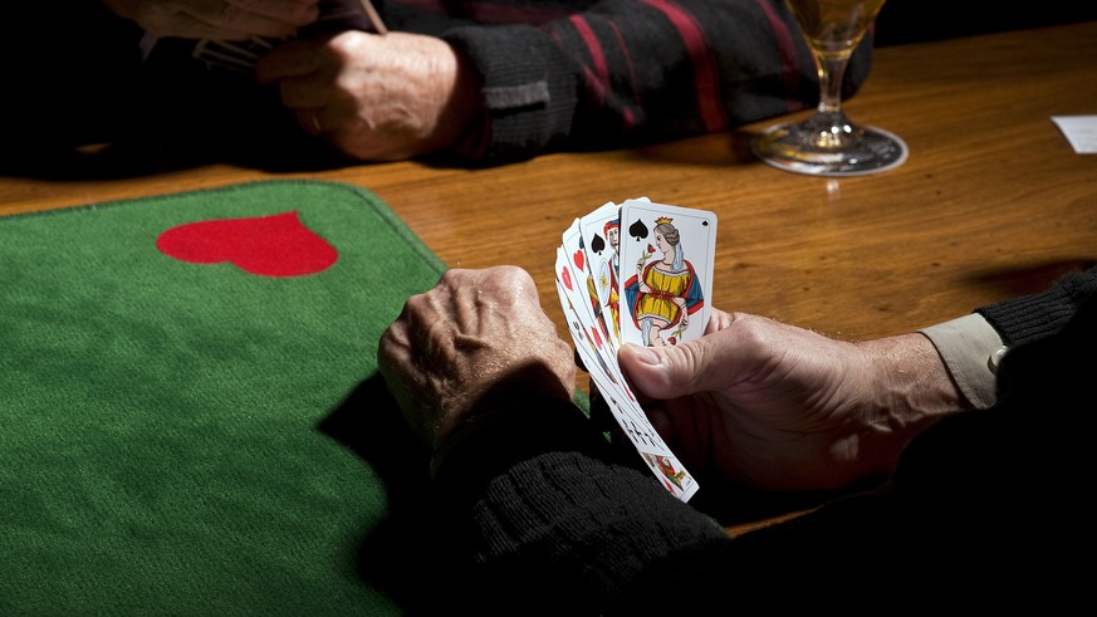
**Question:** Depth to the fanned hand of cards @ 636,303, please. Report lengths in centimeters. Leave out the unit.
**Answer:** 106.3

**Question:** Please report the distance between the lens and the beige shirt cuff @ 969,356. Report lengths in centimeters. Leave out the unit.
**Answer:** 110.9

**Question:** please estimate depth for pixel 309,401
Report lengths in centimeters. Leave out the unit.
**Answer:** 118.5

